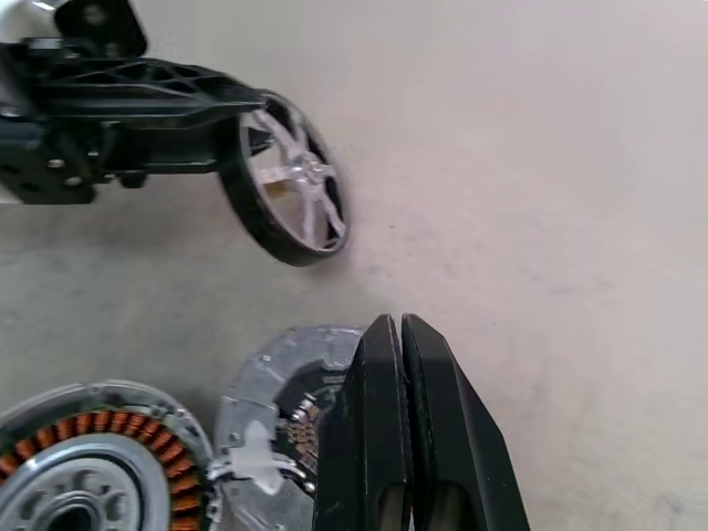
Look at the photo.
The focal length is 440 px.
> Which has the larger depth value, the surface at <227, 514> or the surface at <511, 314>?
surface at <511, 314>
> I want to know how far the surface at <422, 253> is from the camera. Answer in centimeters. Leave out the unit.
22.9
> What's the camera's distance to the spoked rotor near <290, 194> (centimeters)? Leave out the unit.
21.7
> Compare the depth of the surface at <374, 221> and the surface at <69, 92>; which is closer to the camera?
surface at <69, 92>
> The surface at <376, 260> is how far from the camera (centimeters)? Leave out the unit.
22.5
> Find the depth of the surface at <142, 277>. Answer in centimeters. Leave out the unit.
21.4
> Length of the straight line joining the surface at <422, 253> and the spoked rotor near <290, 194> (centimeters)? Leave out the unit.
7.4
